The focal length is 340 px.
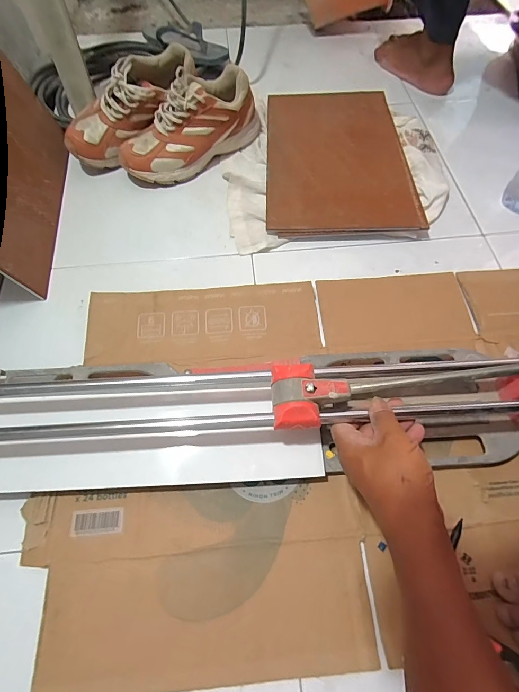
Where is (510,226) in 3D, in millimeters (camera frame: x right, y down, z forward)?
(437, -208, 585)

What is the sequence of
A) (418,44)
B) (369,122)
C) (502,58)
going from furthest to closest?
(502,58) > (418,44) > (369,122)

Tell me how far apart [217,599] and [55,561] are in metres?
0.182

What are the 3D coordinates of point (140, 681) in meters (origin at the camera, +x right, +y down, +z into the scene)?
(-0.114, 0.321, 0.321)

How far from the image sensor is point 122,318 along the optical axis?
0.495 metres

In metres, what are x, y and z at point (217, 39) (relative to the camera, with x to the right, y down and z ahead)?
(-0.118, -0.859, 0.942)

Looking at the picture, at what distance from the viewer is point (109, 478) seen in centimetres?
37.7

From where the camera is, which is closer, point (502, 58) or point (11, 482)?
point (11, 482)

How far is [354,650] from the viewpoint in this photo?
0.330 m

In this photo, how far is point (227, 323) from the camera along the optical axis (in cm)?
49.4

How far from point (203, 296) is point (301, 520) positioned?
33.0 centimetres

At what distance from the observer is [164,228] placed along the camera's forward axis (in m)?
0.585

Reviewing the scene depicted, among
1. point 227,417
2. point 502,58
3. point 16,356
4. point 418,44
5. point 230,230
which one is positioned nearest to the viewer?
point 227,417

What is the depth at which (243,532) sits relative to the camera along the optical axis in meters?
0.374

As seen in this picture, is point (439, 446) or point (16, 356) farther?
point (16, 356)

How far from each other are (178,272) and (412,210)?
40.6 cm

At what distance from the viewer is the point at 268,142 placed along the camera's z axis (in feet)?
2.257

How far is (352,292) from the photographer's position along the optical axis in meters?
0.518

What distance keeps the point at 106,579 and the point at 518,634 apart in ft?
1.374

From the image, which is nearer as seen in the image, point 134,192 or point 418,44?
point 134,192

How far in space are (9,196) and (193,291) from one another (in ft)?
1.011

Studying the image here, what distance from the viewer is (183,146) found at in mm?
601

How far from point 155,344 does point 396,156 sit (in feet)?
1.819
